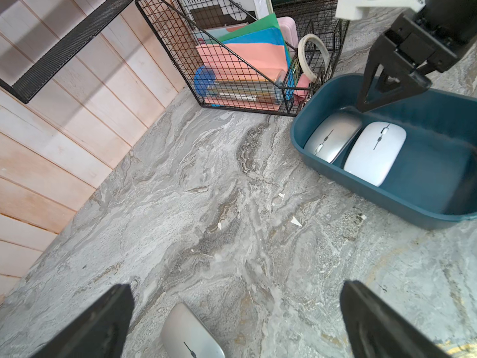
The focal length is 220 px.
If I poke the grey mouse at pixel 338,129 on its right side, will it slide toward the centre of the photo?
Yes.
Is the claim 'the white mouse at pixel 378,145 is not on the right side of the photo' correct?
No.
Which half of the frame is the worse place to drop a tool that must not touch the white mouse at pixel 378,145, left or right?
Right.
